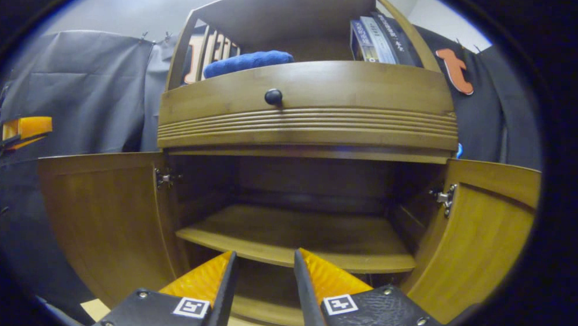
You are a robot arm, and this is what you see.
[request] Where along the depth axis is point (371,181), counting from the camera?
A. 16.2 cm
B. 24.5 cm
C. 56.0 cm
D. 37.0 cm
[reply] C. 56.0 cm
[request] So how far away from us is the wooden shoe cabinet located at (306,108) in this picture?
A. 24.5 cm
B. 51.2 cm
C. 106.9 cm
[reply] A. 24.5 cm
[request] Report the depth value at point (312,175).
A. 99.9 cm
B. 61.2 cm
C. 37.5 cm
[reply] B. 61.2 cm
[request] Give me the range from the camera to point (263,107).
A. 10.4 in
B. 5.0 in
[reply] A. 10.4 in
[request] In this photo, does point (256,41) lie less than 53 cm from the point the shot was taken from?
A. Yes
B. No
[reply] B. No
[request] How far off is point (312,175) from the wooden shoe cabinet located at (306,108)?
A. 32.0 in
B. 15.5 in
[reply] B. 15.5 in
